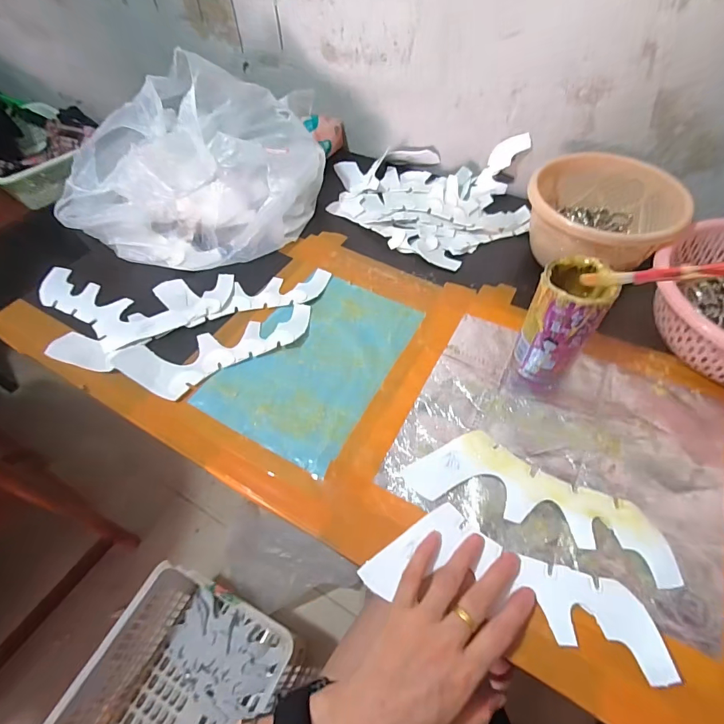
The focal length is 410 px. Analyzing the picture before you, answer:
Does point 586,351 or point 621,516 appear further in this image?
point 586,351

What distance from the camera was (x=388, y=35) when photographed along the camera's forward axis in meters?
0.59

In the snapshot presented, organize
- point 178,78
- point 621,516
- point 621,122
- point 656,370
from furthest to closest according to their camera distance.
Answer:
1. point 178,78
2. point 621,122
3. point 656,370
4. point 621,516

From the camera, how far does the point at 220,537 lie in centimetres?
103.0

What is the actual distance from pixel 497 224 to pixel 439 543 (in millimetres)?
448

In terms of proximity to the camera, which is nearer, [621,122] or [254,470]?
[254,470]

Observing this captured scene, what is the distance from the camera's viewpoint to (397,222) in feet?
1.94

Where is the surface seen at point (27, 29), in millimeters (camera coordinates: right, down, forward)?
(-745, -740, 915)

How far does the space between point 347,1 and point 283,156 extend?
25.4cm

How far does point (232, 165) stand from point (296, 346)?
0.26 m

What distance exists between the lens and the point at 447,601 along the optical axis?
12.33 inches

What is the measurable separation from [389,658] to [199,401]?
289 millimetres

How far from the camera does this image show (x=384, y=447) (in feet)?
1.31

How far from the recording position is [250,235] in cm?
54.9

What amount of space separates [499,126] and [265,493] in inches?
23.17

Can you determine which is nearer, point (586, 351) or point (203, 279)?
point (586, 351)

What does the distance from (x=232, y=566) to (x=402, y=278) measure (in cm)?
83.4

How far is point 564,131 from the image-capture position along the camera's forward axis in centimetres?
56.0

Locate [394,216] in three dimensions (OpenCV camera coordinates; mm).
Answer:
(48, -211, 597)

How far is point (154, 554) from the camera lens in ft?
3.50

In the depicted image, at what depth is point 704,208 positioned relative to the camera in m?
0.54

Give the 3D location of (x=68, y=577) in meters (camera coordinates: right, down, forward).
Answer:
(-0.646, 0.474, 0.905)

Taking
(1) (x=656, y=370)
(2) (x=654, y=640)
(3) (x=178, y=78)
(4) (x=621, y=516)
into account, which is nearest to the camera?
(2) (x=654, y=640)
